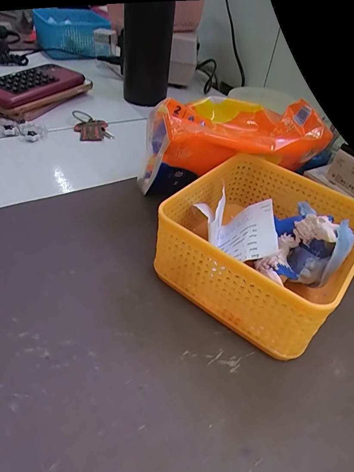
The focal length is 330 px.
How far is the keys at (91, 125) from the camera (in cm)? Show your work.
Edge pixels: (72, 111), (114, 137)
Actual span ≈ 6.7 cm
Span in pixels = √((114 − 72)² + (137 − 111)²) = 49 px
Distance from the camera = focal length × actual span / span in pixels = 330 × 6.7 / 49 = 45.1 cm
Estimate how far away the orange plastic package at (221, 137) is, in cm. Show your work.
Edge pixels: (146, 145), (331, 140)
Actual span ≈ 18.0 cm
Span in pixels = √((331 − 146)² + (145 − 140)²) = 185 px
Distance from the camera = focal length × actual span / span in pixels = 330 × 18.0 / 185 = 32.1 cm
